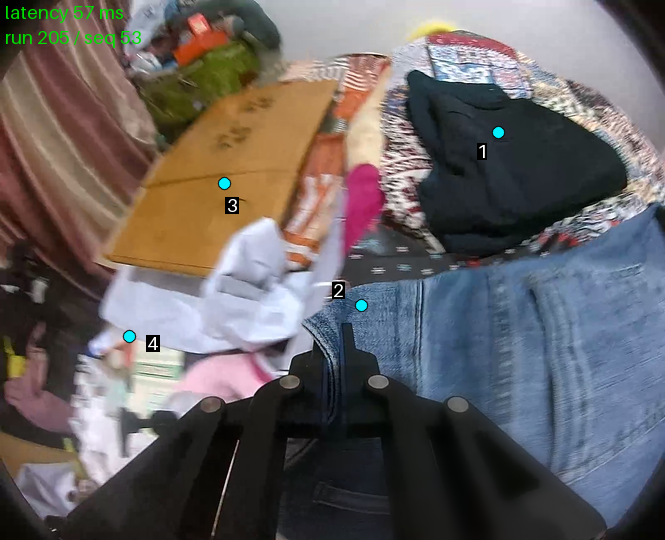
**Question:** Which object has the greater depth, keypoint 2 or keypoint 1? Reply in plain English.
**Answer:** Of keypoint 2 and keypoint 1, the one with the larger depth is keypoint 1.

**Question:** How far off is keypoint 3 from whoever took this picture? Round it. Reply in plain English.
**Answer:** The range from the camera to keypoint 3 is 33cm.

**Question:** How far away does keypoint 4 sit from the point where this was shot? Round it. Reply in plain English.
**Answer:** Measured from the camera, keypoint 4 is 34cm away.

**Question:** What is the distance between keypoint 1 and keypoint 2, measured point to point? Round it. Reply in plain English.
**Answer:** The straight-line distance between keypoint 1 and keypoint 2 is 28cm.

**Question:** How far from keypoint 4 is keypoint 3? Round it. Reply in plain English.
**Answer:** The distance separating keypoint 3 and keypoint 4 is roughly 33cm.

